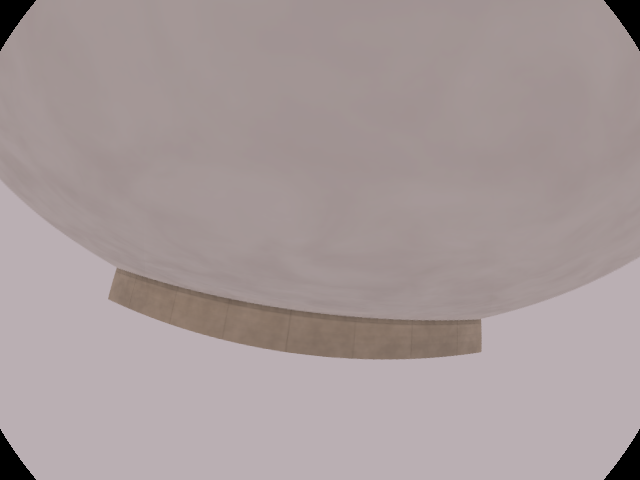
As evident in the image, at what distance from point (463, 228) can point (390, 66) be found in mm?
402

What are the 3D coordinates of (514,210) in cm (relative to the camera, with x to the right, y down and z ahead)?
(41.6, -6.3, 34.9)

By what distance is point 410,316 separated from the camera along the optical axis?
1790 millimetres

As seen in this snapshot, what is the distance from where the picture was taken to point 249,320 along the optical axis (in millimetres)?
1891

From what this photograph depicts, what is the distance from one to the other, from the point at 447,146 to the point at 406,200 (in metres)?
0.14

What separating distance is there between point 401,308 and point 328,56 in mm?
1518

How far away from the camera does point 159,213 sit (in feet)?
1.77

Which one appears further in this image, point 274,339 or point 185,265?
point 274,339

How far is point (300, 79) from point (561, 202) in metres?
0.57

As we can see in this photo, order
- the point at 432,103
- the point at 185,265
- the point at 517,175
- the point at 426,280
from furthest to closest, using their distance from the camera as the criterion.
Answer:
1. the point at 185,265
2. the point at 426,280
3. the point at 517,175
4. the point at 432,103

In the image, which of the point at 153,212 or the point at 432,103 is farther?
the point at 153,212

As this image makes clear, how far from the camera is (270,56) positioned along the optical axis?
0.598 ft

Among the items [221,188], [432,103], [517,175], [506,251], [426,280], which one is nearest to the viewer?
[432,103]

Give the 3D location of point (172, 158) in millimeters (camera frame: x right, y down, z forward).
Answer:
(-276, -152, 337)

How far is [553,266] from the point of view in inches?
22.45

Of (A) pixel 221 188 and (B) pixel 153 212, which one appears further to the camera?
(B) pixel 153 212

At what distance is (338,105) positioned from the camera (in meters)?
0.24

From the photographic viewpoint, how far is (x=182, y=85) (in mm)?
206

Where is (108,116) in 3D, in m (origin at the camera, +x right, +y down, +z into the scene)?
(-0.374, -0.218, 0.224)

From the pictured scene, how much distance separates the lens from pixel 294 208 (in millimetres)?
461

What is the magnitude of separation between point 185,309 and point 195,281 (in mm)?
687

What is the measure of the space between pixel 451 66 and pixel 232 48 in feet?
0.79

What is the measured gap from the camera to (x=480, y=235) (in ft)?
1.51
